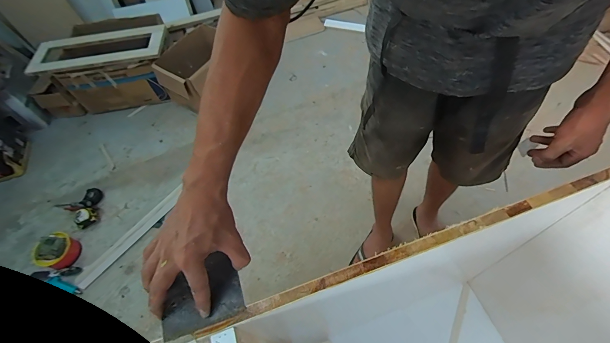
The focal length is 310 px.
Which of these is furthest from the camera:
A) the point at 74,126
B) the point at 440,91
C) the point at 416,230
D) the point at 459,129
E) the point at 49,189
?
the point at 74,126

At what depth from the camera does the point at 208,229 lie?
0.369m

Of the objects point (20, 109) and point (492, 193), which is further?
point (20, 109)

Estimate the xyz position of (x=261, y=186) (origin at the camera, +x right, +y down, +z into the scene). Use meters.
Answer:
(-0.186, 0.063, 1.316)

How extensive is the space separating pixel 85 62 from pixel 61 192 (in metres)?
0.595

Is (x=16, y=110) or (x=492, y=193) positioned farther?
(x=16, y=110)

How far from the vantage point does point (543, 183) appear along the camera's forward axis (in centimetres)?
113.5

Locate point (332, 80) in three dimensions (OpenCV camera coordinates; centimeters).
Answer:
(14.7, -49.4, 165.1)

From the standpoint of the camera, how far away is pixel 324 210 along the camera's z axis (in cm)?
125.4

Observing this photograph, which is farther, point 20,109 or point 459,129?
point 20,109

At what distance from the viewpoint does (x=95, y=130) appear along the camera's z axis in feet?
5.074

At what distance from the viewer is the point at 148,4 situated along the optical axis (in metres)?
1.829

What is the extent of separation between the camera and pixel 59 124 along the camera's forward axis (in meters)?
1.564

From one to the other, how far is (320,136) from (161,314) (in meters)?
1.155

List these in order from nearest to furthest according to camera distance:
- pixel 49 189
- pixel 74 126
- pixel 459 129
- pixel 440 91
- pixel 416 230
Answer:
pixel 440 91, pixel 459 129, pixel 416 230, pixel 49 189, pixel 74 126

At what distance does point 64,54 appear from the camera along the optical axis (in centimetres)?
144.0

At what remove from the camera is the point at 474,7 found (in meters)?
0.287

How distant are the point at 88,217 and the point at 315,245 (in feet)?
3.050

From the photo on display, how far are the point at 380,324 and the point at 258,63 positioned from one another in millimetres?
951

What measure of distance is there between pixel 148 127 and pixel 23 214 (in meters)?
0.622

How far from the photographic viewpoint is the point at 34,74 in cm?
136.1

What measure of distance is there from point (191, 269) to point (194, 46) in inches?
58.30

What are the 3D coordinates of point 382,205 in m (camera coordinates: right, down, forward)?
(0.244, 0.106, 0.962)
